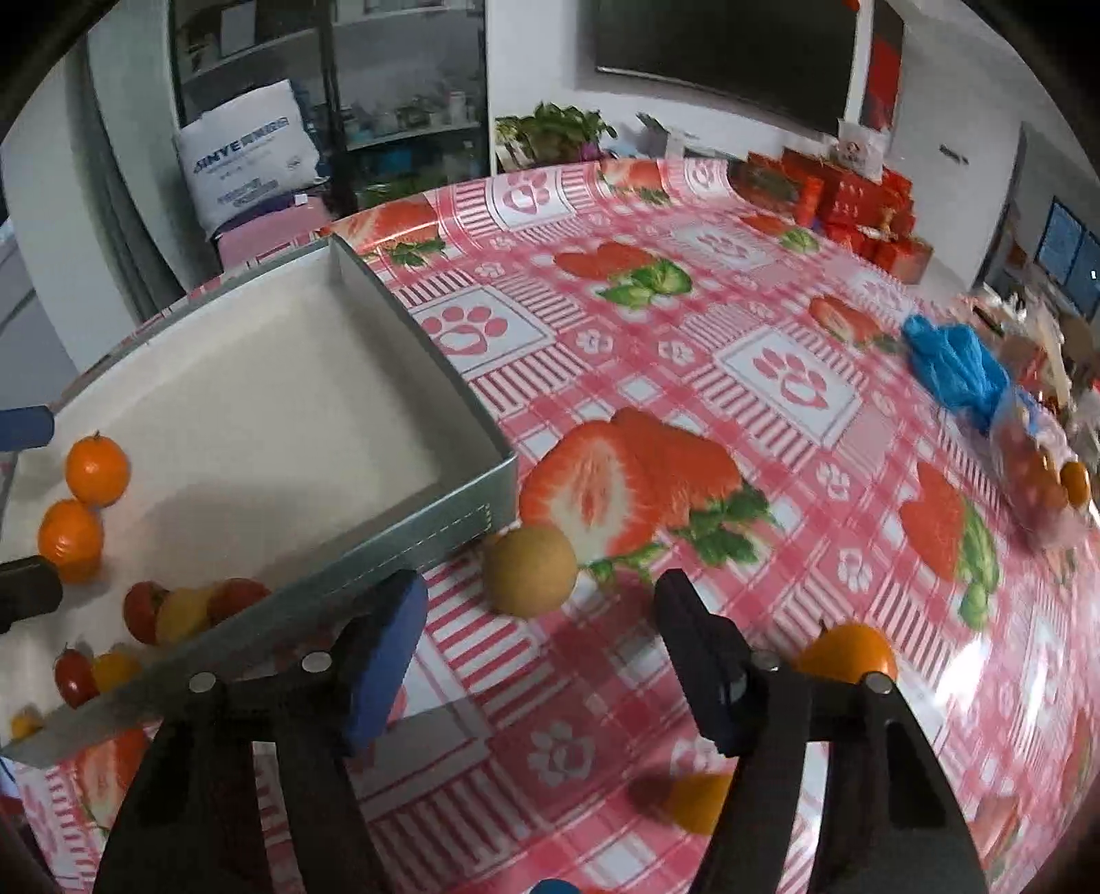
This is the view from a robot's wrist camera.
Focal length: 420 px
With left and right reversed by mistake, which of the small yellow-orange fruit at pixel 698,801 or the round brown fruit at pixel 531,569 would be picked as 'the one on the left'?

the small yellow-orange fruit

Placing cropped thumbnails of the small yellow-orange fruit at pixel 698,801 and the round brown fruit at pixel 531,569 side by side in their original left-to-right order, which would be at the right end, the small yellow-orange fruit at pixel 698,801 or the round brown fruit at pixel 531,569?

the small yellow-orange fruit

